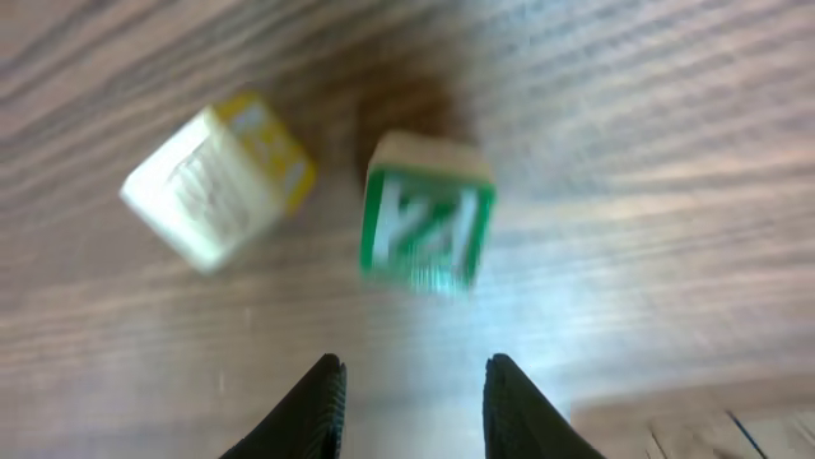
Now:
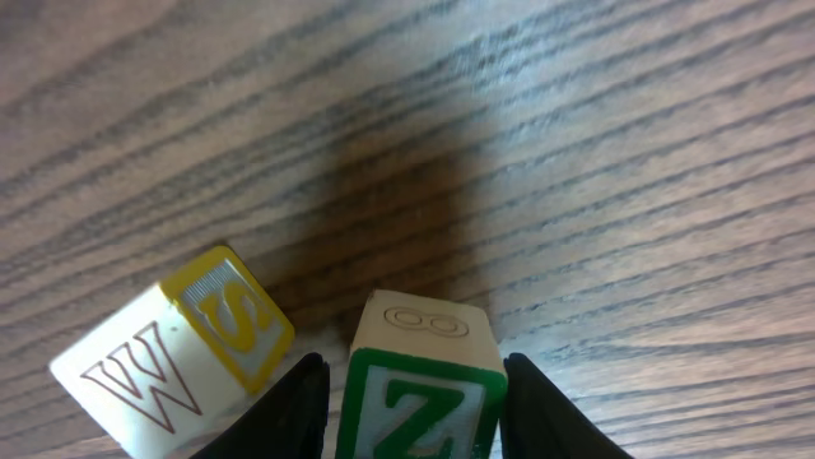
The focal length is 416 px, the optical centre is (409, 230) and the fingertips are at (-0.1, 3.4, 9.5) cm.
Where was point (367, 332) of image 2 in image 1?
[382, 154]
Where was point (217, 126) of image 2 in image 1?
out of view
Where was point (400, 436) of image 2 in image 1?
[410, 232]
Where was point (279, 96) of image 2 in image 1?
out of view
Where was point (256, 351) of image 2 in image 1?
[287, 180]
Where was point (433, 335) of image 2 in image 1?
[437, 157]
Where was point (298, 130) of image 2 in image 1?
out of view
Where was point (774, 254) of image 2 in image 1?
[744, 96]
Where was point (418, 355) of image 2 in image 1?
[424, 167]
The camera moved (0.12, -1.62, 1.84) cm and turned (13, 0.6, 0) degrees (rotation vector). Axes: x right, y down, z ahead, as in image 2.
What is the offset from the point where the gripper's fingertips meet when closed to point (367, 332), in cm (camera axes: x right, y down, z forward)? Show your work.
Match in image 1: (382, 154)
Lens distortion: small
Without the rotation = (382, 154) rotated by (-13, -0.6, 0) degrees = (378, 249)
Shift in y = 249 - 332 = -83 px
Pixels from centre = 249 - 230 = 19 px
Depth = (focal length * move down - pixels from centre * move ahead) / shift = (416 * (-1.62) - 19 * 1.84) / (-83) = (-673.92 - 34.96) / (-83) = -708.88 / (-83) = 8.5 cm
Right of the camera = (x - centre x) * depth / focal length = (367 - 409) * 8.5 / 416 = -0.9 cm
Down from the camera = (y - centre y) * depth / focal length = (332 - 230) * 8.5 / 416 = 2.1 cm
From the fingertips = (right, down, depth) - fingertips = (-0.9, 2.1, 8.5) - (-0.1, 3.4, 9.5) = (-0.8, -1.3, -1.0) cm
Between the fingers? maybe
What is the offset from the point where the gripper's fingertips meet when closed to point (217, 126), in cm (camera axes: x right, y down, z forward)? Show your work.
Match in image 1: out of view, so can't triangulate
Depth ≈ 9.9 cm
Right of the camera = (x - centre x) * depth / focal length = (217 - 409) * 9.9 / 416 = -4.6 cm
Down from the camera = (y - centre y) * depth / focal length = (126 - 230) * 9.9 / 416 = -2.5 cm
From the fingertips = (right, down, depth) - fingertips = (-4.6, -2.5, 9.9) - (-0.1, 3.4, 9.5) = (-4.5, -5.9, 0.4) cm
Between the fingers? no
